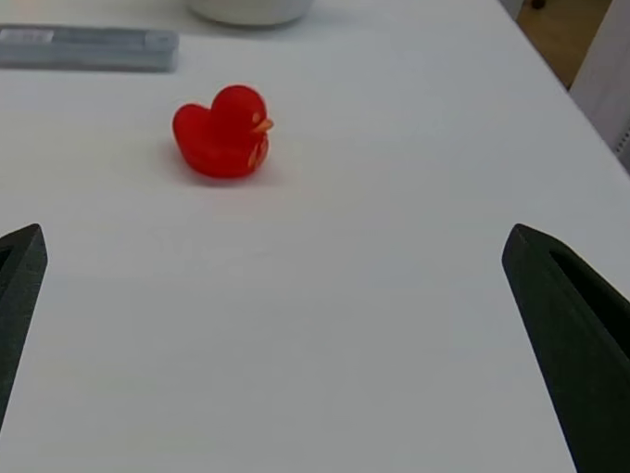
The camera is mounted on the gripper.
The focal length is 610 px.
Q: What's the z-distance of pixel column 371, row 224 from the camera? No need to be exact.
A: 30 cm
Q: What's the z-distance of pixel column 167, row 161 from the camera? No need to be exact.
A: 31 cm
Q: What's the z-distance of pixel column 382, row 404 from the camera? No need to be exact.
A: 22 cm
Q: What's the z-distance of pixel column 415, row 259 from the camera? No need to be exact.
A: 28 cm
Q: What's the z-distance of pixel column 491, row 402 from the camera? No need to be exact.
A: 23 cm
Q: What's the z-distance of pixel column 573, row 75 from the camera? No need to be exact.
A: 248 cm
